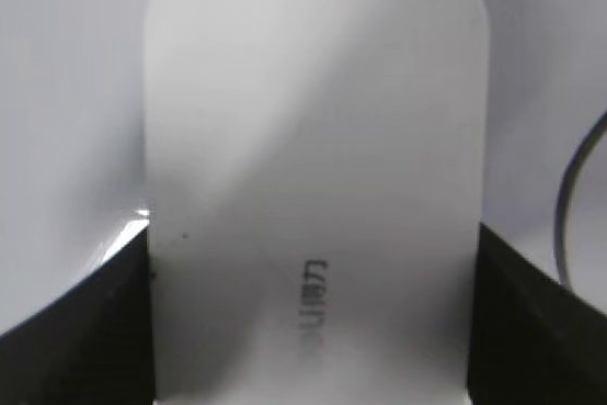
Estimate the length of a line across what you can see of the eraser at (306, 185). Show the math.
Real size ~ 6.2 cm
Edges: (147, 185), (482, 185)
Size in pixels = 482 - 147 = 335 px
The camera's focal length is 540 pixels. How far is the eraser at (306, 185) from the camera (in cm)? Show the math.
Distance = focal length * real size / size in pixels = 540 * 6.2 / 335 = 10.0 cm
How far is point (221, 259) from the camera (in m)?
0.10
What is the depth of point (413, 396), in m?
0.10
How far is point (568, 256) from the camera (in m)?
0.15
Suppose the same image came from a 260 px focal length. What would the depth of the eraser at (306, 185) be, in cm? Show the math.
Distance = focal length * real size / size in pixels = 260 * 6.2 / 335 = 4.8 cm
